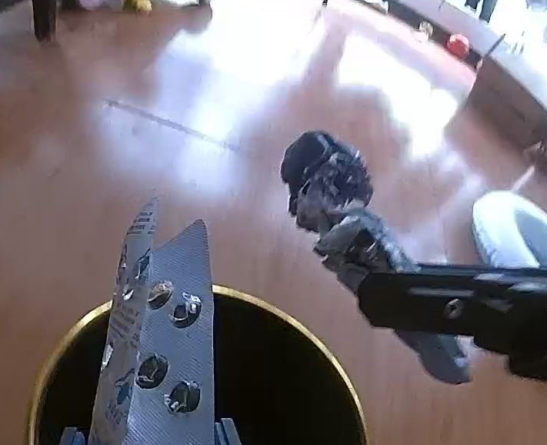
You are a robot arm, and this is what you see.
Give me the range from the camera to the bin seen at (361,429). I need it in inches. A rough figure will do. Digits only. 13
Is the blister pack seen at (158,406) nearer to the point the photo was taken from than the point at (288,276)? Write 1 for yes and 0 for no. 1
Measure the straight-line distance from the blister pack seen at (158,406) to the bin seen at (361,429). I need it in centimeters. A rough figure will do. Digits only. 27
